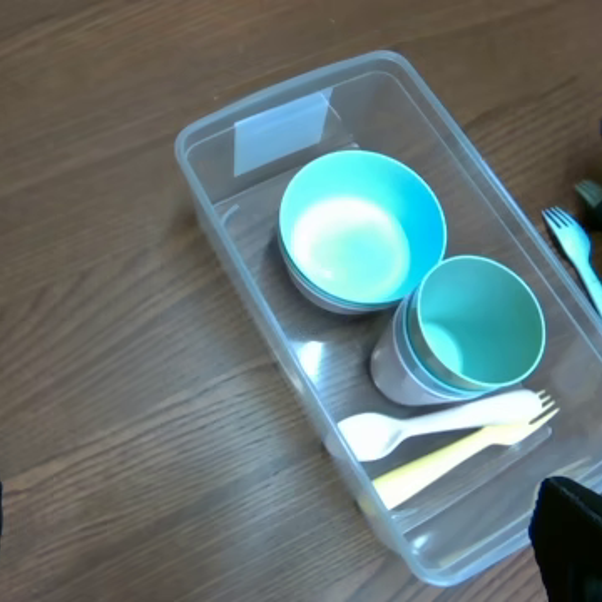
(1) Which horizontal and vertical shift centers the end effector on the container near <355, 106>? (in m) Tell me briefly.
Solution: You'd go 0.067 meters to the right and 0.023 meters up.
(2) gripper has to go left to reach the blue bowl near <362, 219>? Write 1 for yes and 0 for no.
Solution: 0
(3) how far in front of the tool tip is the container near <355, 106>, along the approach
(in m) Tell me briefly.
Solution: 0.379 meters forward.
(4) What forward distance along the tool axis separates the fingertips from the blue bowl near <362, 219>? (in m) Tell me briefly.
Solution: I'd say 0.351 meters.
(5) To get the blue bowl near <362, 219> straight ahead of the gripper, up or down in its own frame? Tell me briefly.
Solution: Shift down.
